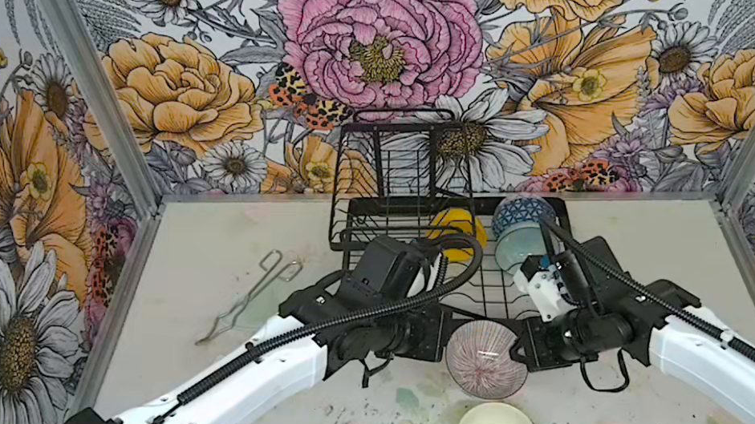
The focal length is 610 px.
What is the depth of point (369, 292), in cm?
62.8
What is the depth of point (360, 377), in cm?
67.2
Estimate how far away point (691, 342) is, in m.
0.560
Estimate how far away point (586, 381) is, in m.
0.734
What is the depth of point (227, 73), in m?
1.064
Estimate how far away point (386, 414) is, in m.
0.940
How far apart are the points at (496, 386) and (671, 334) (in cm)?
32.0
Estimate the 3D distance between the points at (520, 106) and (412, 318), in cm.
56.5
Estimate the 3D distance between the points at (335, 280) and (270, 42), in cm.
55.3
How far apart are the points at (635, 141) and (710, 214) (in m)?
0.222
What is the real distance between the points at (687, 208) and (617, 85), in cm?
33.1
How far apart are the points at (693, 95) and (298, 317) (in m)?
0.880
